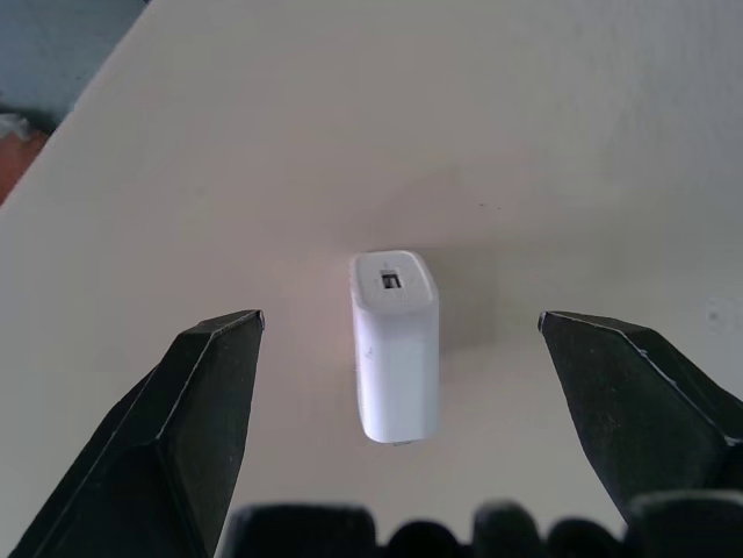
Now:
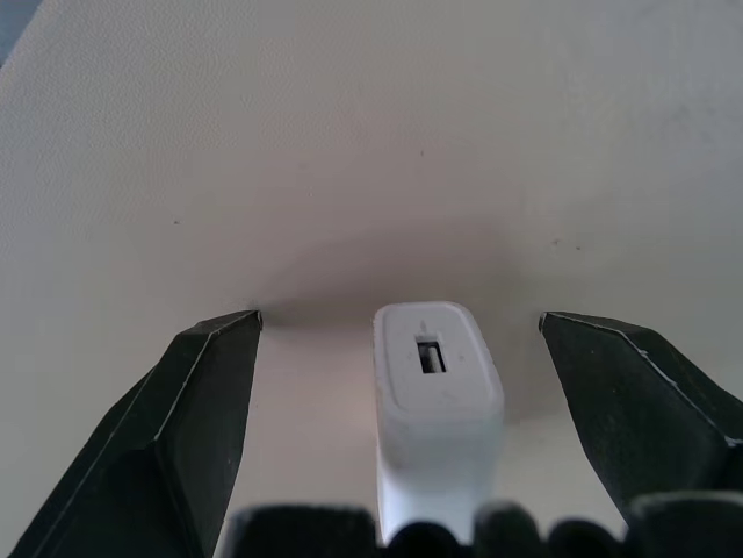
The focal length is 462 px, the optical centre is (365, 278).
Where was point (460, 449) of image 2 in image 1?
[421, 337]
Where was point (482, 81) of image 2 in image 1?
[429, 93]
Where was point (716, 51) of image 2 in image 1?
[587, 71]
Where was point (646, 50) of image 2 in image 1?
[539, 70]
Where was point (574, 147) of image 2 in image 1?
[496, 137]
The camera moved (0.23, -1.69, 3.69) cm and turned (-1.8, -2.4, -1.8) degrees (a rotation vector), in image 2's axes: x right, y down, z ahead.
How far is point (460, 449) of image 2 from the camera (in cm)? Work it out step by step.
In image 1: (421, 337)
Lens distortion: small
With the camera's turn undone = (421, 337) rotated by (1.8, 2.4, 1.8) degrees = (439, 325)
Disparity in y = 325 - 449 = -124 px
Pixels from centre = 325 - 278 = 47 px
Depth = (focal length × move down - pixels from centre × move ahead) / disparity = (462 × (-1.69) - 47 × 3.69) / (-124) = (-780.78 - 173.43) / (-124) = -954.21 / (-124) = 7.7 cm
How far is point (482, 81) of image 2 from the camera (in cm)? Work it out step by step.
In image 1: (429, 93)
Lens distortion: small
With the camera's turn undone = (429, 93) rotated by (1.8, 2.4, 1.8) degrees = (456, 77)
Disparity in x = 456 - 482 = -26 px
Pixels from centre = 456 - 365 = 91 px
Depth = (focal length × move right - pixels from centre × move ahead) / disparity = (462 × 0.23 - 91 × 3.69) / (-26) = (106.26 - 335.79) / (-26) = -229.53 / (-26) = 8.8 cm
